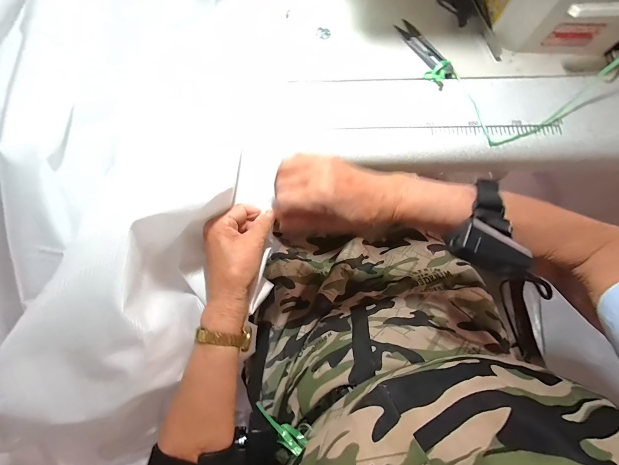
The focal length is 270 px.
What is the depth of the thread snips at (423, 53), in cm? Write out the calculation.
Edge pixels: (402, 20), (442, 84)
Physical span ~ 9.3 cm
Apparent span = sqrt((442 - 402)**2 + (84 - 20)**2) = 75 px
Depth = focal length * physical span / apparent span = 270 * 9.3 / 75 = 33.5 cm
